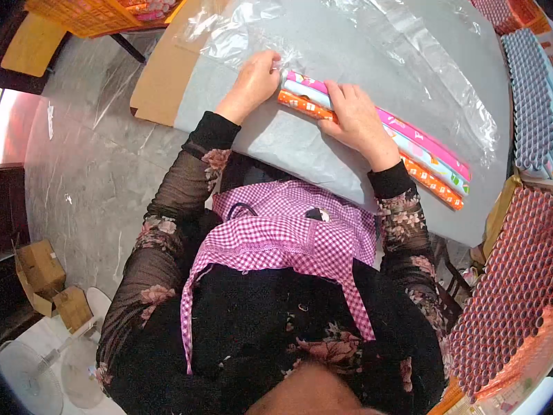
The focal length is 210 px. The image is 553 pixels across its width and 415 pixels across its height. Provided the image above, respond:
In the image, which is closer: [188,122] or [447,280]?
[188,122]

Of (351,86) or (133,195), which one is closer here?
(351,86)

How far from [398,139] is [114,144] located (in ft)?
3.954

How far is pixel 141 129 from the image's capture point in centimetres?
83.5

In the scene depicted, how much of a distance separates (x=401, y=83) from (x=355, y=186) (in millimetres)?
251

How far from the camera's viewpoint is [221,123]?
1.008 feet

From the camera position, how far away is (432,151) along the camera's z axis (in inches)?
13.03

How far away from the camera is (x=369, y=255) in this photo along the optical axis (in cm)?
41.7

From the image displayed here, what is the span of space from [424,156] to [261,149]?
31.7cm

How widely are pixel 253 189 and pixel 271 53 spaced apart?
10.12 inches

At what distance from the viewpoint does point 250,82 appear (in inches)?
10.83

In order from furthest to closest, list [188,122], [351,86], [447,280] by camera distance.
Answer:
[447,280], [188,122], [351,86]

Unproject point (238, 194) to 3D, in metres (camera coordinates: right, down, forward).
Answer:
(-0.074, -0.026, 0.408)

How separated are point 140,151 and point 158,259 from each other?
0.860 meters

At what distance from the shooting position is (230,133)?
321 mm

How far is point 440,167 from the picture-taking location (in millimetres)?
334

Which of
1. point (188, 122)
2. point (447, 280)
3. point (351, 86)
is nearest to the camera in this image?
point (351, 86)

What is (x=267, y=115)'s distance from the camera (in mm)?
368

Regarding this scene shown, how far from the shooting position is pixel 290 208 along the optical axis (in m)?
0.371

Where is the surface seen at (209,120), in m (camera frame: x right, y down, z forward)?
(-0.103, -0.132, 0.295)

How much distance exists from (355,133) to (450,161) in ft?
0.837

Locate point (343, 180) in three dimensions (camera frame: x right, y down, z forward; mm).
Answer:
(123, -50, 378)
